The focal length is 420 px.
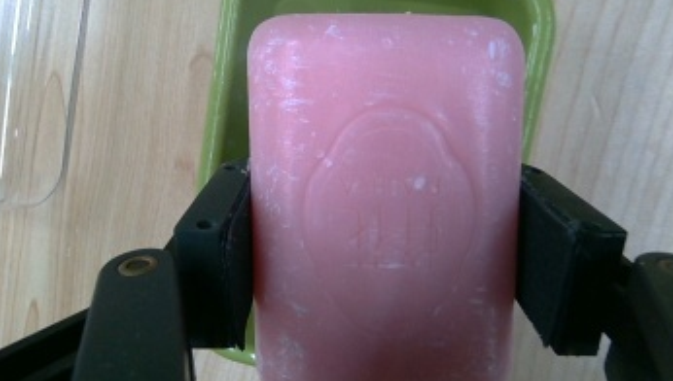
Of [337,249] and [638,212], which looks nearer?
[337,249]

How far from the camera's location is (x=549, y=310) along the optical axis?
70mm

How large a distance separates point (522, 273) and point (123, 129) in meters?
0.152

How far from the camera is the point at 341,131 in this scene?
65 mm

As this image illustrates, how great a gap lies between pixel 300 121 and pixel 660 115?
133mm

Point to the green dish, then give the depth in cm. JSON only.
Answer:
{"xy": [537, 37], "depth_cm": 10.7}

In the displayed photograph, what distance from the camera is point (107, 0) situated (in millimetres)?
161

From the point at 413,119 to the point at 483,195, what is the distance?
0.70 inches

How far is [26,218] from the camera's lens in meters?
0.176

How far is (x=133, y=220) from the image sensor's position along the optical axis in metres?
0.168

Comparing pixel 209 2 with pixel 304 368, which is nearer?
pixel 304 368

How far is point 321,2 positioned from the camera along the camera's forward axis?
12.8 cm

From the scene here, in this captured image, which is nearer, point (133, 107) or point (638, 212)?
point (638, 212)

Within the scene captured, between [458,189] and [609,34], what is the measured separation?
4.31 inches

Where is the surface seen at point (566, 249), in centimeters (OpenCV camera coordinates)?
(3.5, 0.9, 6.4)

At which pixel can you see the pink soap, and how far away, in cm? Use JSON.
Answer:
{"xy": [386, 207], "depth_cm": 6.7}

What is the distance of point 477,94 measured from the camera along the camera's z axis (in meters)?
0.067

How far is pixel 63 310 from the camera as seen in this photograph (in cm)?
17.7

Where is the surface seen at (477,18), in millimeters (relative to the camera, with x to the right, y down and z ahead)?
(24, -29, 70)
